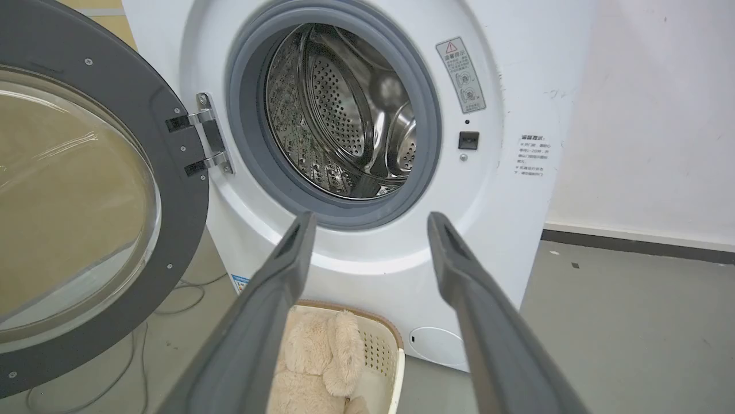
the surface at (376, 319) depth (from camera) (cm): 51.5
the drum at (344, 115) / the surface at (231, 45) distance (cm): 38.7
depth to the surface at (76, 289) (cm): 35.2
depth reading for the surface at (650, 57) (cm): 57.2
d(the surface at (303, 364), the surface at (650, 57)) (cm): 93.6
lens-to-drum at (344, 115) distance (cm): 75.4
